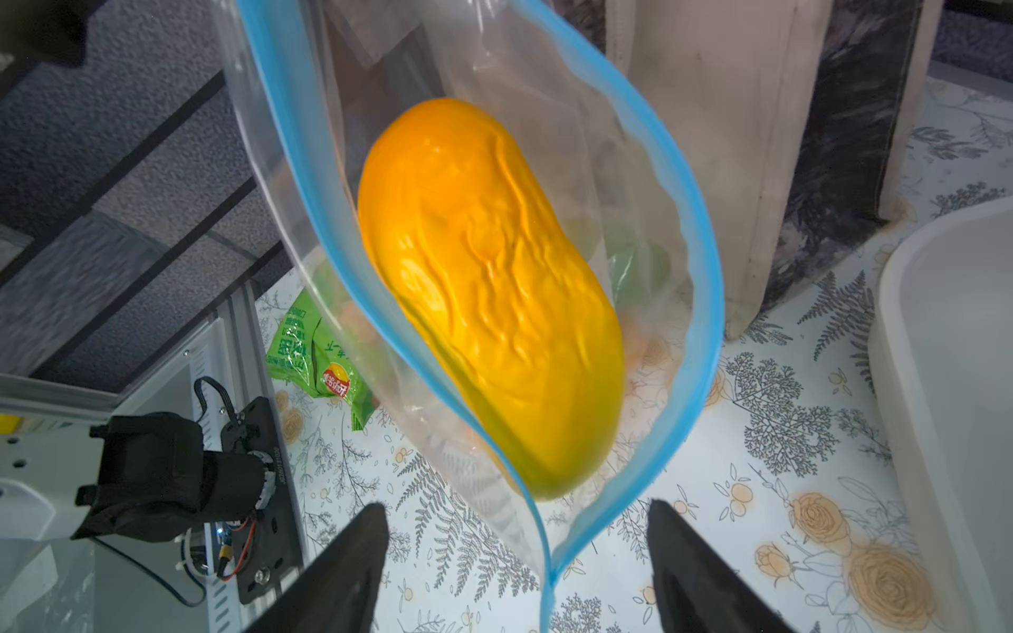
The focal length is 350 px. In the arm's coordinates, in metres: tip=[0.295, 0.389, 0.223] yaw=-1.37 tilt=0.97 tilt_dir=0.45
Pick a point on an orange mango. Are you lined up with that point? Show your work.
Orange mango: at (488, 285)
Spot straight below the gripper: (606, 514)
Error right in the image ≈ 0.004 m
Error up in the image ≈ 0.050 m
Image right, in the arm's axes = (cos(yaw), sin(yaw)) = (cos(-1.37), sin(-1.37)) = (0.199, -0.980)
Image up, in the arm's axes = (-sin(yaw), cos(yaw)) = (0.980, 0.199)
Move = error right × image right + error up × image up = 0.004 × (0.199, -0.980) + 0.050 × (0.980, 0.199) = (0.050, 0.006) m
Target = tip + move = (0.295, 0.389) + (0.050, 0.006) = (0.345, 0.395) m
Length of the move = √(0.050² + 0.006²) = 0.050 m
Lined up (within 0.02 m)? 0.050 ≥ 0.02, so no
